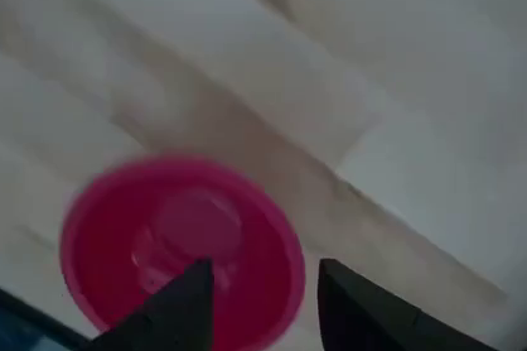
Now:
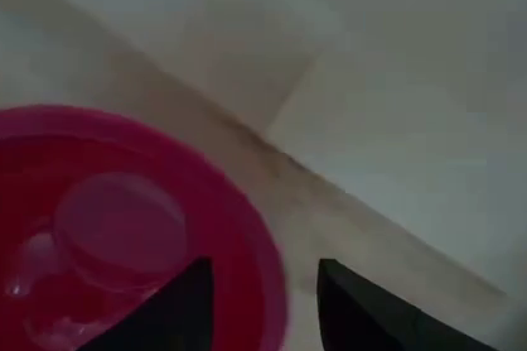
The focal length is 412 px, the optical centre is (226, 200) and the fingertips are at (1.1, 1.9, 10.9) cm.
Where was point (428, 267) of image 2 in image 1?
[446, 270]
